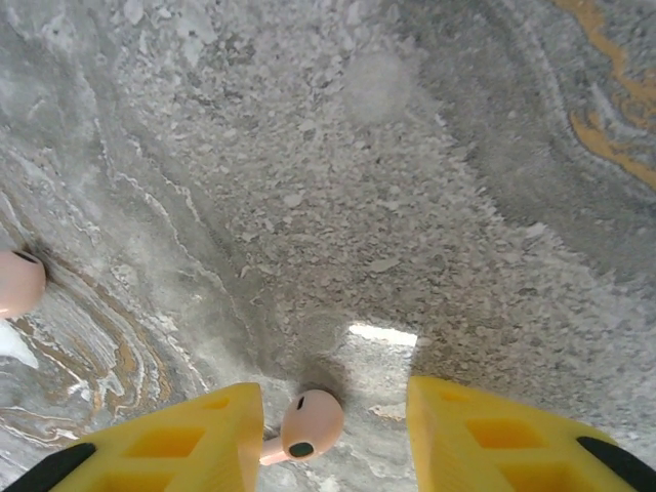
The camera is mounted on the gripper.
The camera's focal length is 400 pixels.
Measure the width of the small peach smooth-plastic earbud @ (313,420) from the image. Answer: 12 mm
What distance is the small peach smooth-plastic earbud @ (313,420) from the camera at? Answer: 92 mm
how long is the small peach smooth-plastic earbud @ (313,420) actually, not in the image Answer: 17 mm
